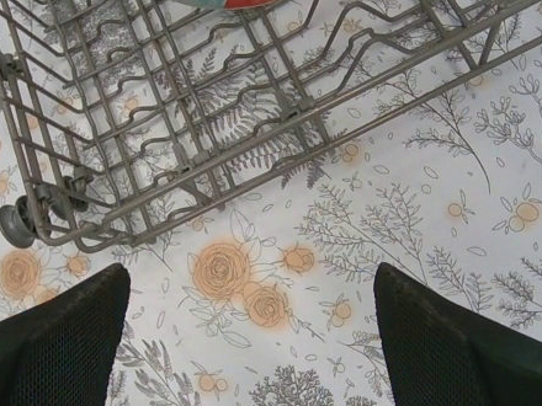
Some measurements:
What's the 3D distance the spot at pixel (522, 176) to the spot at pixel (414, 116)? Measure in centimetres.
Around 7.8 cm.
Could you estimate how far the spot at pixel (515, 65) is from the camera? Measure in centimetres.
Around 32.4 cm.
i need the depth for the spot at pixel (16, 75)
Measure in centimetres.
Around 32.1 cm.
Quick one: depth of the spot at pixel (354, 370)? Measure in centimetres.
Around 31.0 cm.
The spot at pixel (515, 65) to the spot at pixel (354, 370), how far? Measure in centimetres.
Around 22.6 cm.
